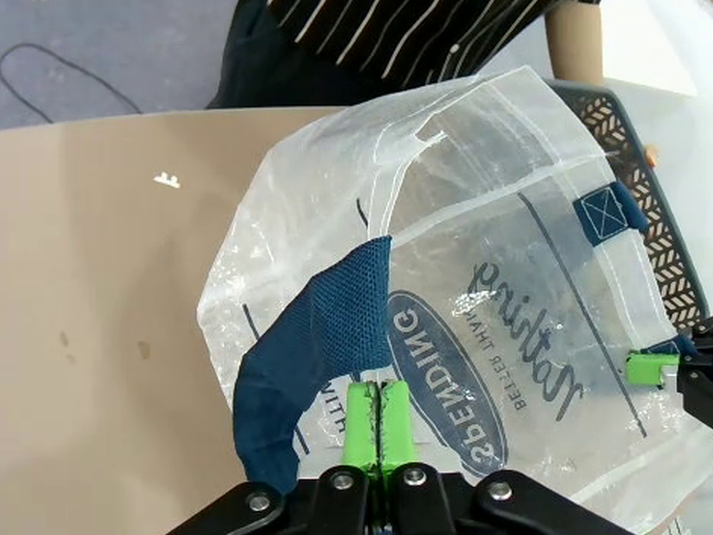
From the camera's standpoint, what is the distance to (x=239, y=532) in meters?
0.094

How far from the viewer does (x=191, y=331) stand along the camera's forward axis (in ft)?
1.304

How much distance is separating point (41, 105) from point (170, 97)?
0.381 m

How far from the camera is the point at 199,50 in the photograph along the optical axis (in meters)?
1.601

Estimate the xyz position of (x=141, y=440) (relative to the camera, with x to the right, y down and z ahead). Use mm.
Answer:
(-152, 118, 350)

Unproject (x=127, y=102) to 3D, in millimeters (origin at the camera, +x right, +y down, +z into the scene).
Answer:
(-655, -467, 1422)

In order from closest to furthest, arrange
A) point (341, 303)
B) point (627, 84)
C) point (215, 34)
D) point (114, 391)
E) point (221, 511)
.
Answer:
1. point (221, 511)
2. point (341, 303)
3. point (114, 391)
4. point (627, 84)
5. point (215, 34)

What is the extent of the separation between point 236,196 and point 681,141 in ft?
4.015

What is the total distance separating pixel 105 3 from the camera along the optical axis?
4.901 ft

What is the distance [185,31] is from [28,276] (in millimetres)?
1498

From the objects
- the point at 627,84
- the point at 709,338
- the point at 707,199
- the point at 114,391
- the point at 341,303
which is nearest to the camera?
the point at 341,303

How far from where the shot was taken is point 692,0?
1.130m

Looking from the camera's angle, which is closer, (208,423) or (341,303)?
(341,303)

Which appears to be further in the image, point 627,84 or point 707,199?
point 707,199

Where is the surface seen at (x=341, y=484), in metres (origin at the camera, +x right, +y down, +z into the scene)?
(-0.004, 0.045, 0.107)

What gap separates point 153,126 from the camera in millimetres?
439

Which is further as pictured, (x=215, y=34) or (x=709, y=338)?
(x=215, y=34)

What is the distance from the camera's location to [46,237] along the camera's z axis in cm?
36.5

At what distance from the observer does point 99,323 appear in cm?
36.5

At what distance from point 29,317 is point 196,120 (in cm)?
22.1

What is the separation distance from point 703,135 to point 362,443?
1.399 meters

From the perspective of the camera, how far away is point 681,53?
1.179 metres

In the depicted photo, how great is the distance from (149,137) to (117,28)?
4.446 feet
